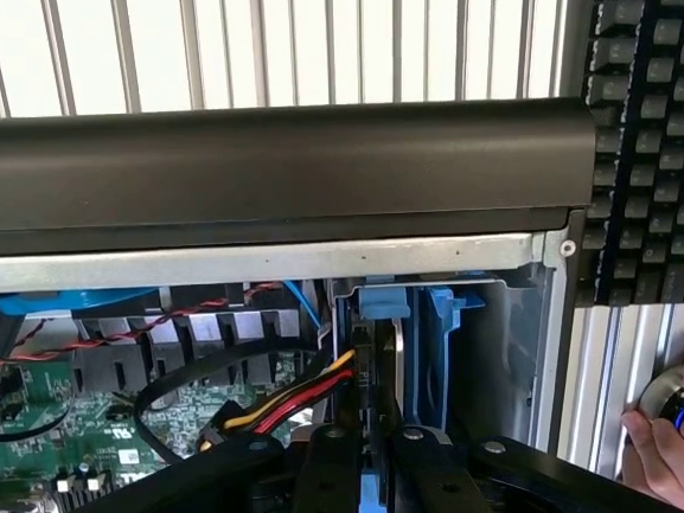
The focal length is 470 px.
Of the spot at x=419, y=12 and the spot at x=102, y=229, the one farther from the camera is the spot at x=419, y=12.
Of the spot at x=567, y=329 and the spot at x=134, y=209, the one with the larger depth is the spot at x=567, y=329.
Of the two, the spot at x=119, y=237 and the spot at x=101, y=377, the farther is the spot at x=101, y=377.
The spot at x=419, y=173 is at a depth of 13.3cm.
